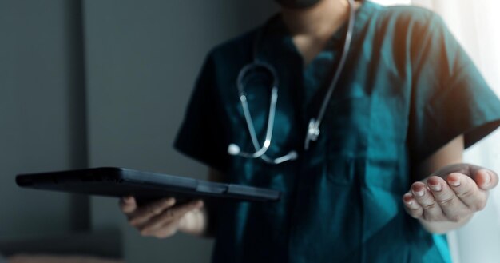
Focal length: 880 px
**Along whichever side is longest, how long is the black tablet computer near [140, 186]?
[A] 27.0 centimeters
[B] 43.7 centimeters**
A

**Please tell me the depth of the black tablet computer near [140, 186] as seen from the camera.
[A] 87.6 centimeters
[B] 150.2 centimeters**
A

